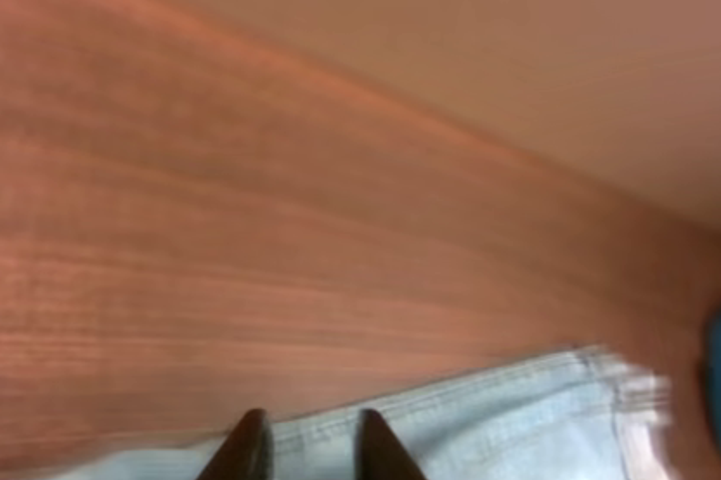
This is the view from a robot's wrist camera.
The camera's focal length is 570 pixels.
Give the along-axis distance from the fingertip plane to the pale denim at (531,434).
16.5 centimetres ahead.

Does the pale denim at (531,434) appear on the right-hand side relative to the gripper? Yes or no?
yes

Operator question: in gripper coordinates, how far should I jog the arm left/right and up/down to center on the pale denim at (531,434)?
Move the gripper 12.0 centimetres right and 16.7 centimetres down.

